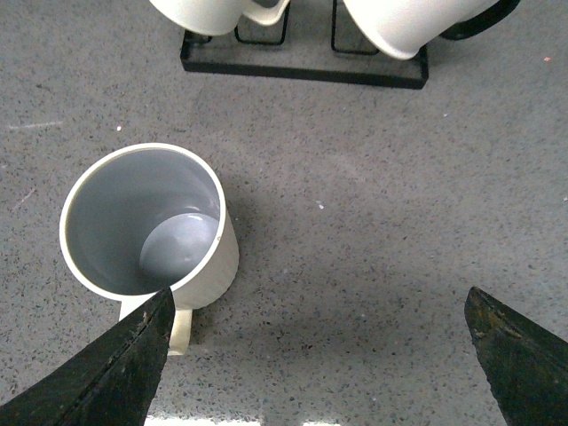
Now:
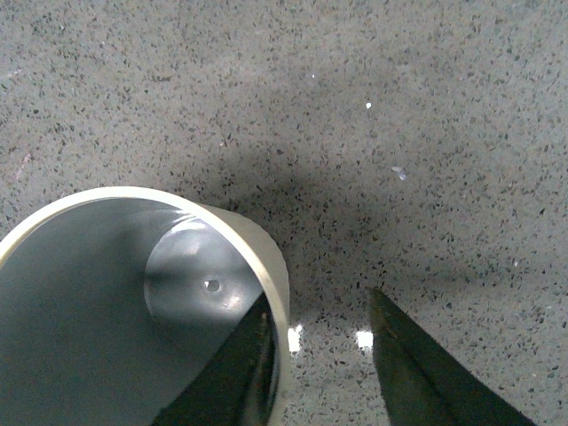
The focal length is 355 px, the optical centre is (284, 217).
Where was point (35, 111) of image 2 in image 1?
[91, 136]
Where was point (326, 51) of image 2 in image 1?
[283, 131]
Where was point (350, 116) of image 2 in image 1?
[293, 168]
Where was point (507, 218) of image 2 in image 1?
[383, 239]
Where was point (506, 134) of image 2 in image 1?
[385, 190]
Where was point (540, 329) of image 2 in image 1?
[400, 312]
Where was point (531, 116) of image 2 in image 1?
[400, 183]
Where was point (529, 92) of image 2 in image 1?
[399, 169]
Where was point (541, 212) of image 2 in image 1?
[404, 238]
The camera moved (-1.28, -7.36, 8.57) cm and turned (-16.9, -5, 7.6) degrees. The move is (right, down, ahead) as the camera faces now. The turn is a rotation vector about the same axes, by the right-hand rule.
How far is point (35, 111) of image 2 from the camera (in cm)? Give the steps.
In image 1: (91, 136)
Lens distortion: small
Corrected for the turn = (91, 136) rotated by (16.9, 5, -7.6) degrees = (95, 49)
Parallax in y = 49 - 111 = -62 px
Pixels from centre = 49 - 217 = -168 px
Depth = (focal length * move down - pixels from centre * move ahead) / parallax = (355 * (-7.36) - (-168) * 8.57) / (-62) = (-2612.8 - (-1439.76)) / (-62) = -1173.04 / (-62) = 18.9 cm
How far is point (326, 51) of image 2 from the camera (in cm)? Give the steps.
In image 1: (283, 131)
Lens distortion: small
Corrected for the turn = (283, 131) rotated by (16.9, 5, -7.6) degrees = (296, 7)
Parallax in y = 7 - 51 = -44 px
Pixels from centre = 7 - 217 = -210 px
Depth = (focal length * move down - pixels from centre * move ahead) / parallax = (355 * (-7.36) - (-210) * 8.57) / (-44) = (-2612.8 - (-1799.7)) / (-44) = -813.1 / (-44) = 18.5 cm
